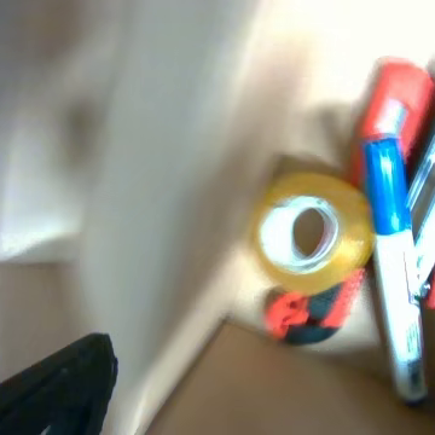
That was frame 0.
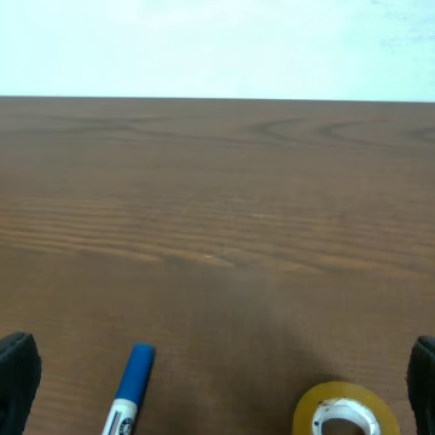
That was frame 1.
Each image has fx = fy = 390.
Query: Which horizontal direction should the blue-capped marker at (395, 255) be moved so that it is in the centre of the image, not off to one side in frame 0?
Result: left
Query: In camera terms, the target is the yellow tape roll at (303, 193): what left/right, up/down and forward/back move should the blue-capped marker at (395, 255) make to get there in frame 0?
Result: 42 mm left / 28 mm up / 1 mm back
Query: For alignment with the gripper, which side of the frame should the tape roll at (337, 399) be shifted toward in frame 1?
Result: left
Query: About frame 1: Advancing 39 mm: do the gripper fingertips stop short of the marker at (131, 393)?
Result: yes
